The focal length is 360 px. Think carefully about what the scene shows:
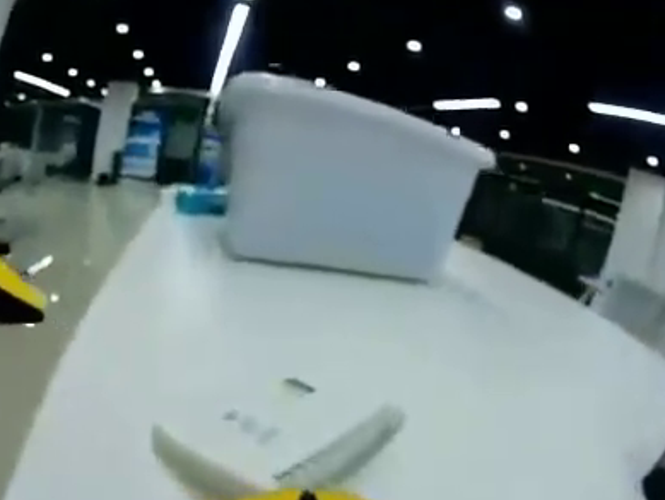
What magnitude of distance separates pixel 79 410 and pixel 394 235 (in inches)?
18.18

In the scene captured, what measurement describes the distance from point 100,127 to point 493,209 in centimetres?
652.4

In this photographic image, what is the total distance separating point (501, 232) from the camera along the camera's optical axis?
5.172 metres

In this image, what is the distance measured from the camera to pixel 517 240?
4983 mm

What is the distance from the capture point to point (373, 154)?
0.474 m

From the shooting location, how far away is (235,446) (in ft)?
0.467

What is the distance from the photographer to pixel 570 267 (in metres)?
4.414

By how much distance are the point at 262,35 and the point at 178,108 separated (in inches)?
82.66

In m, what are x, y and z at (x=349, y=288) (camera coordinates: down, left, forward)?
(0.051, -0.022, 0.476)

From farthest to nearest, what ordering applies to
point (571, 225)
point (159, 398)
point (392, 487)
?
point (571, 225) > point (159, 398) > point (392, 487)

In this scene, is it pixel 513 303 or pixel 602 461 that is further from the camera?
pixel 513 303

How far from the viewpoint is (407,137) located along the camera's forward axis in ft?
1.557

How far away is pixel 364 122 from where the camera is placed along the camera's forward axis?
45.0 centimetres

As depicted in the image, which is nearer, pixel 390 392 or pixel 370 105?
pixel 390 392

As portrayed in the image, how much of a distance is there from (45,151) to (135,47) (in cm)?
235.2

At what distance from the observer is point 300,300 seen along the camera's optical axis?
1.275 feet

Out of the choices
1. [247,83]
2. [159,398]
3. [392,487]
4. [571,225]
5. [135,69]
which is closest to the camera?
[392,487]

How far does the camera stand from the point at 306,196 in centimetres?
47.2

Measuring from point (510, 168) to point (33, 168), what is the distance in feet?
25.483

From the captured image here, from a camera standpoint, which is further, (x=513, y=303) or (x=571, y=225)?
(x=571, y=225)

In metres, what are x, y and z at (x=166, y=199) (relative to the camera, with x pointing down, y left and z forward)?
(-0.160, 0.466, 0.957)

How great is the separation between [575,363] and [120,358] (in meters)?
0.532

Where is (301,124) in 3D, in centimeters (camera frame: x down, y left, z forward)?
(-15.7, 3.6, 43.1)
